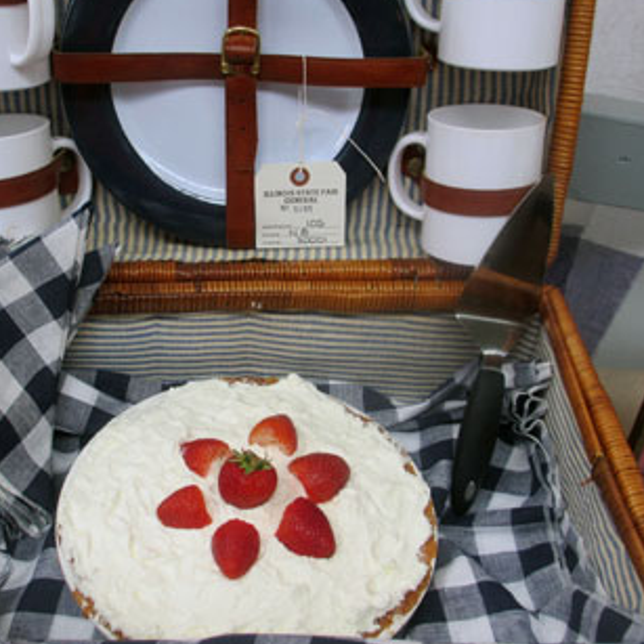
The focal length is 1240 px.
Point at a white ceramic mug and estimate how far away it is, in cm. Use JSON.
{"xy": [496, 13], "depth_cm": 79.5}
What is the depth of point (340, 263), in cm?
89.7
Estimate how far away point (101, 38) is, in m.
0.842
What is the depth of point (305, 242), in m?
0.914
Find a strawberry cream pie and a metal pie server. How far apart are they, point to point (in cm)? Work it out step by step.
Strawberry cream pie: pixel (246, 519), depth ~ 72.4 cm
Metal pie server: pixel (500, 330), depth ~ 84.4 cm
Offset across the image ~ 19.8 cm
Depth offset = 84.4 - 72.4 = 12.0 cm
Distance = sqrt(offset across the image**2 + depth offset**2) = sqrt(19.8**2 + 12.0**2) = 23.2 cm
